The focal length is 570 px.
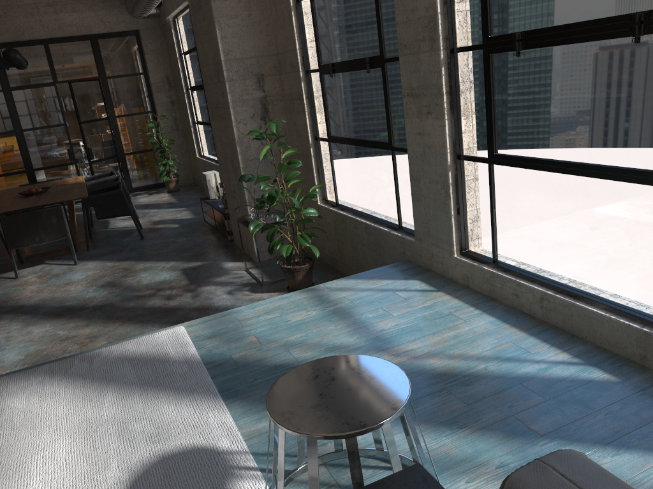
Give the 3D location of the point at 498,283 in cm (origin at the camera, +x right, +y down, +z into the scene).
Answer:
(101, 23, 331)

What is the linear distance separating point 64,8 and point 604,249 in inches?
422

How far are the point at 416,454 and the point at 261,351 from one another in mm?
1304

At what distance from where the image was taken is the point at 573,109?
2.61m

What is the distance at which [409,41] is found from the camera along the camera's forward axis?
11.7 feet

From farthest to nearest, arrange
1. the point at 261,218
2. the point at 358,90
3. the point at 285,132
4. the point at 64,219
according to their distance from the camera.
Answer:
the point at 64,219, the point at 285,132, the point at 261,218, the point at 358,90

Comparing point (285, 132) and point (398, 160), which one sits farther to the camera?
point (285, 132)

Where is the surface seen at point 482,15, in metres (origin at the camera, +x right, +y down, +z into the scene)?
(0.83, -1.21, 3.00)

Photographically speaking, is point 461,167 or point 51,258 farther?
point 51,258

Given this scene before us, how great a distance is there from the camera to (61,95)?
1637 cm

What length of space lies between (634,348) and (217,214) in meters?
6.31

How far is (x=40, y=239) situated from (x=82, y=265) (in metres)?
0.57

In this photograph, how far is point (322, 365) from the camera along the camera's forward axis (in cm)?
190

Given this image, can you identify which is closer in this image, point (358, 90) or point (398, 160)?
point (398, 160)

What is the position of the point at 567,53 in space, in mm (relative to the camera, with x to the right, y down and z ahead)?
(1093, -870, 2568)

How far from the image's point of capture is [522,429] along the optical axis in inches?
86.3

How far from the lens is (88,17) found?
34.5 feet

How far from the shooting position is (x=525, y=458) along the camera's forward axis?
2038 mm

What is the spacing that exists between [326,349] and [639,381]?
1473 millimetres

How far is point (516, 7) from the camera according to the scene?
2.78m

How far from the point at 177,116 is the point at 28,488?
1015 cm

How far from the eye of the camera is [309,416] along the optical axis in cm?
163

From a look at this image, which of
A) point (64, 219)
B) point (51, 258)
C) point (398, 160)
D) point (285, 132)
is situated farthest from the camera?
point (51, 258)
